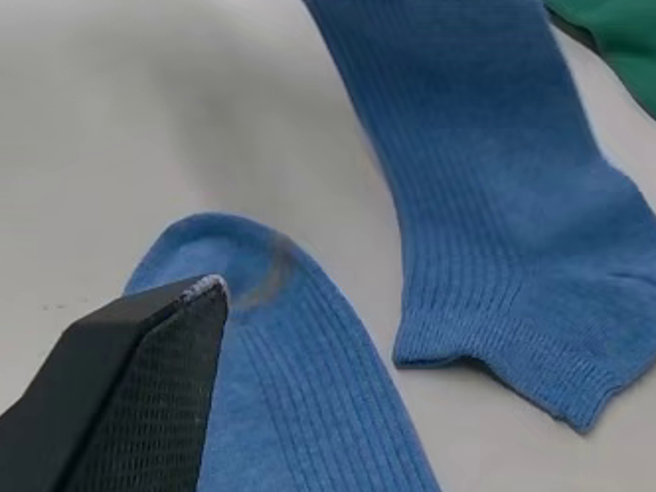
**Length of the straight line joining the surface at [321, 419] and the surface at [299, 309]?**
40 mm

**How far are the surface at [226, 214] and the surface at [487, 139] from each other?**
94 mm

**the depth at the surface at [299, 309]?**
243 mm

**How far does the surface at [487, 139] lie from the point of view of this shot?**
266 mm

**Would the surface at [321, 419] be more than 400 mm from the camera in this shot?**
No

